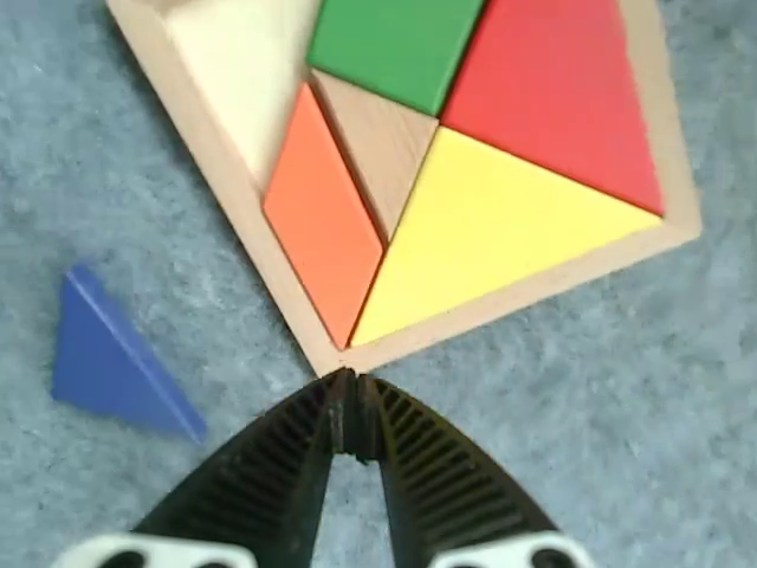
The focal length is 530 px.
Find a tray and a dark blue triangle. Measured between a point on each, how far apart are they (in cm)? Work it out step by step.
Tray: at (531, 282), depth ≈ 15.6 cm
Dark blue triangle: at (111, 360), depth ≈ 15.7 cm
Difference in the image plane ≈ 12.5 cm
Depth difference = 15.7 - 15.6 = 0.1 cm
Distance = √(difference in the image plane² + depth difference²) = √(12.5² + 0.1²) = 12.5 cm
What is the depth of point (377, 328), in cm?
15.8
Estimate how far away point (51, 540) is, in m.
0.189
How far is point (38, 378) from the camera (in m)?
0.168
